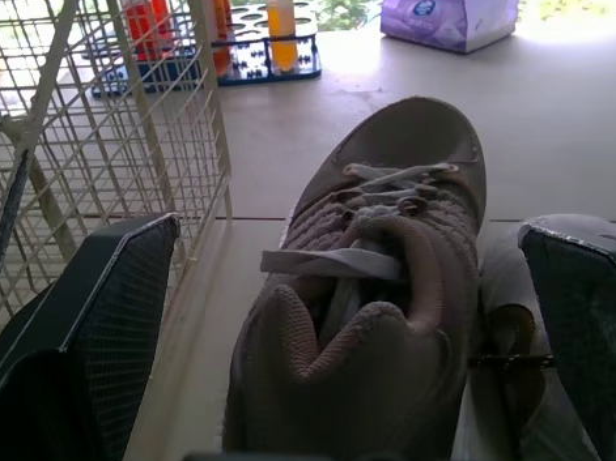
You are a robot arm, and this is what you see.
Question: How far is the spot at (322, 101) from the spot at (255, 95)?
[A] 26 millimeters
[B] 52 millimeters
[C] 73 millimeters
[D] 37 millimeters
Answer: C

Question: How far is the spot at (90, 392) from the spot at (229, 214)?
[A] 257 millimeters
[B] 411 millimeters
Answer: A

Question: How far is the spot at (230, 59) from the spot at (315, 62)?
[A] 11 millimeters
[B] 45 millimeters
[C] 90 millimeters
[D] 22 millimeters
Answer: C

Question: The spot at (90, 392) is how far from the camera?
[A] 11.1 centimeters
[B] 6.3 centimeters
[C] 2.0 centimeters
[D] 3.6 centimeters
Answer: B

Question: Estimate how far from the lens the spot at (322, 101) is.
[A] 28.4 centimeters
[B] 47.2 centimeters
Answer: B

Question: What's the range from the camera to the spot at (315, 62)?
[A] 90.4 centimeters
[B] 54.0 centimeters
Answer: B

